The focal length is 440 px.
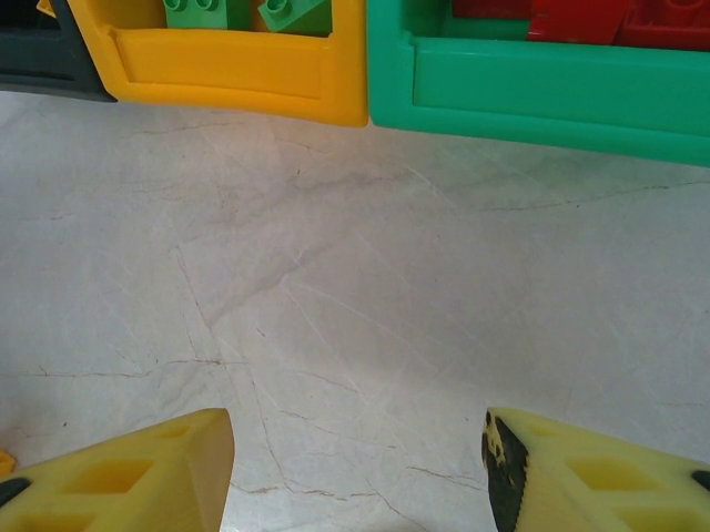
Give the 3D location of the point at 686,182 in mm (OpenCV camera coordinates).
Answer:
(114, -29, 146)

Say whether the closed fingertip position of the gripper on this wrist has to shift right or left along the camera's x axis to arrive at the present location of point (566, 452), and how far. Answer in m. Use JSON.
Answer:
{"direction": "right", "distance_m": 0.033}

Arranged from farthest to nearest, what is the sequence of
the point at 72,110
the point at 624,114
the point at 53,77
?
1. the point at 72,110
2. the point at 53,77
3. the point at 624,114

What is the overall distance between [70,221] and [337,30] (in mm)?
175

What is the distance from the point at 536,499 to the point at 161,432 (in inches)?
2.54

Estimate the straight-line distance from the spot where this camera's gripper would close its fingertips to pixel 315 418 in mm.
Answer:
80

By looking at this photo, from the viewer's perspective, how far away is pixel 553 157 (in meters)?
0.160

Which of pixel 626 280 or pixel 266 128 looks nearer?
pixel 626 280

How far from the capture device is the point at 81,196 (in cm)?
22.6

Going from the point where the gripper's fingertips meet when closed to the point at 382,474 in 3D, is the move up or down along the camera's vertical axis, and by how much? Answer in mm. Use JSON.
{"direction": "down", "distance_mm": 40}

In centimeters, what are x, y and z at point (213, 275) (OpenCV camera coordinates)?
(-6.1, 0.4, 19.3)

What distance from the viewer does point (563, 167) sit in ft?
0.521

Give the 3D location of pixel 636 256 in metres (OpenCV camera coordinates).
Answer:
(0.097, -0.004, 0.146)

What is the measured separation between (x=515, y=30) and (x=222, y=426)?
174mm

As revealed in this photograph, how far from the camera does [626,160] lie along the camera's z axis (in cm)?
15.3

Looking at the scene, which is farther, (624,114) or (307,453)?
(307,453)

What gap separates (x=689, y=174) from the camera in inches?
5.76

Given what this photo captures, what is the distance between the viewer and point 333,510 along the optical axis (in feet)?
0.524

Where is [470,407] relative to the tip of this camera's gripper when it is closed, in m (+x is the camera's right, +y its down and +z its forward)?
(0.041, 0.014, 0.060)

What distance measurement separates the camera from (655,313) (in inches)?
5.58

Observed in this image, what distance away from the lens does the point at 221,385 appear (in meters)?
0.182

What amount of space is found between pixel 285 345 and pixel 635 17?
16.7 cm

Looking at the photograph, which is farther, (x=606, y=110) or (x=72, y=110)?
(x=72, y=110)

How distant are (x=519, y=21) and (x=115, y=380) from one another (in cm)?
23.0

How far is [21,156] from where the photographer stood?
0.245 metres

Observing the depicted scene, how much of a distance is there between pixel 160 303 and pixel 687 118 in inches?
8.04

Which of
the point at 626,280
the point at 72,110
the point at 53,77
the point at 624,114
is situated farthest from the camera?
the point at 72,110
